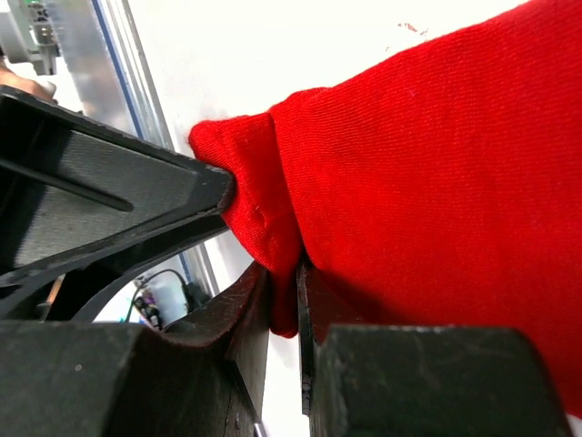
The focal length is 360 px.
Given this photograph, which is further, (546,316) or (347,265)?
(347,265)

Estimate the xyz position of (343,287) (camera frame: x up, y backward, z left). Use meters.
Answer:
(-0.023, -0.118, -0.015)

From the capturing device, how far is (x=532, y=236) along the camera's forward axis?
6.7 centimetres

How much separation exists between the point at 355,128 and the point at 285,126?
33mm

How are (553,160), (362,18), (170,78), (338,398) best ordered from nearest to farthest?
(338,398), (553,160), (362,18), (170,78)

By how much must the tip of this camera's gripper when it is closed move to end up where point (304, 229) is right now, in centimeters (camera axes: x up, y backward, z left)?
(1.4, 2.5, -0.7)

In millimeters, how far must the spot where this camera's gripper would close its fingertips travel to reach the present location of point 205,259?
169

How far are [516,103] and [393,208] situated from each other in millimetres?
37

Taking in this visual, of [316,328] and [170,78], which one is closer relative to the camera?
[316,328]

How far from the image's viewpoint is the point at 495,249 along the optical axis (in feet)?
0.24

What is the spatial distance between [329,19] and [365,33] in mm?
14

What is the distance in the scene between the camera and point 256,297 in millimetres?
99

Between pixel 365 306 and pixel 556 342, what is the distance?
5.2 cm

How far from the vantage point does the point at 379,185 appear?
0.09 m

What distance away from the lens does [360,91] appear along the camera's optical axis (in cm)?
8.7

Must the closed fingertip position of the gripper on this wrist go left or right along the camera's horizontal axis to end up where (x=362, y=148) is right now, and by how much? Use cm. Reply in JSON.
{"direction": "right", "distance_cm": 2.2}

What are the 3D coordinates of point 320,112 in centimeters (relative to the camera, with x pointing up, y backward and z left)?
(2.9, -10.0, -0.6)

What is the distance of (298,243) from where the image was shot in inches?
5.10

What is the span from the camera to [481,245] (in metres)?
0.08

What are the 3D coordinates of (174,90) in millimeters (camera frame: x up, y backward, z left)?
(80, -226, 79)

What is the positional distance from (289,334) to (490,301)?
0.08 m

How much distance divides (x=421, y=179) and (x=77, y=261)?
0.11 meters

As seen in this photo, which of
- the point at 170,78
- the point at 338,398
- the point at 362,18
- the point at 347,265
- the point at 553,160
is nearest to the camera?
the point at 338,398

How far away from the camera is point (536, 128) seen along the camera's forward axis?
0.06m

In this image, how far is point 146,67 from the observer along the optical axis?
261mm

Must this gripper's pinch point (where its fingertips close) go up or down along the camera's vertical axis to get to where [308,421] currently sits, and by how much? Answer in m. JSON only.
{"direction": "down", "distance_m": 0.025}

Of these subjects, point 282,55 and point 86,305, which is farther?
point 86,305
